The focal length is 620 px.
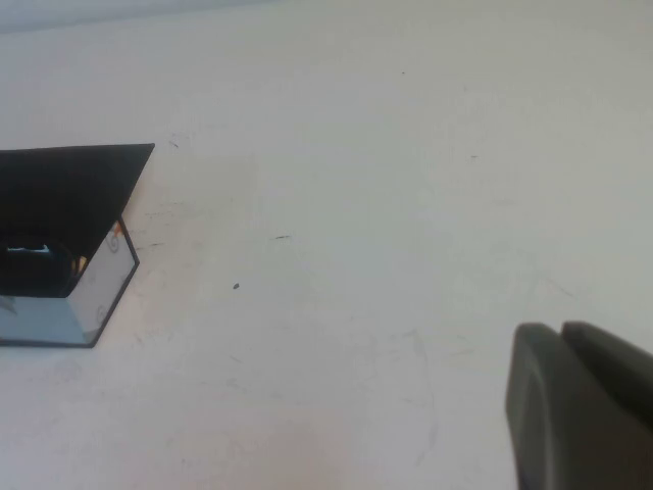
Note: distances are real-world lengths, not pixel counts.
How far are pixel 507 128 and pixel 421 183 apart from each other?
0.292 ft

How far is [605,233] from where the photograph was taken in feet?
1.107

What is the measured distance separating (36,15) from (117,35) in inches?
4.14

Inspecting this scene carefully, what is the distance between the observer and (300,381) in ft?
0.941

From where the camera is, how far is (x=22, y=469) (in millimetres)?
273

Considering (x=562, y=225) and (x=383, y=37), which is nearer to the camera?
(x=562, y=225)

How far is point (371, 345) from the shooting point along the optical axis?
29.8cm

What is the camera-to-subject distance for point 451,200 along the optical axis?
382mm

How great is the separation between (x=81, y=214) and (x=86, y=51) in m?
0.395

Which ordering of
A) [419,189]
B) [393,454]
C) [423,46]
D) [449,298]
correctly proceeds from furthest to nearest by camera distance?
[423,46] > [419,189] > [449,298] > [393,454]

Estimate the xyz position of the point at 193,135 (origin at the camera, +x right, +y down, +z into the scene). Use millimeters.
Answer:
(-105, -99, 498)

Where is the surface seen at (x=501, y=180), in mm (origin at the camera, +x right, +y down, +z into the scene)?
(112, -49, 392)

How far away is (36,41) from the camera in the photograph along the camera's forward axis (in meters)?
0.714

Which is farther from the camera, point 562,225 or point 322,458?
point 562,225

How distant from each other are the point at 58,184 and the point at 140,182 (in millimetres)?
86

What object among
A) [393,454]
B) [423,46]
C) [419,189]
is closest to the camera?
[393,454]

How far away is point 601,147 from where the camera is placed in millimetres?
404

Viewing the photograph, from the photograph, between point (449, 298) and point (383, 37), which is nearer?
point (449, 298)

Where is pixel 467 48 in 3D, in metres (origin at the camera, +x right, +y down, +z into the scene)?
(0.129, -0.189, 0.561)

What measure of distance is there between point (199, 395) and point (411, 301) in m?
0.115

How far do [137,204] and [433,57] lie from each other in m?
0.297

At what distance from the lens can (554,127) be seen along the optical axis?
0.434 metres

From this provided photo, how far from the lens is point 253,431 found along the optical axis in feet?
0.883
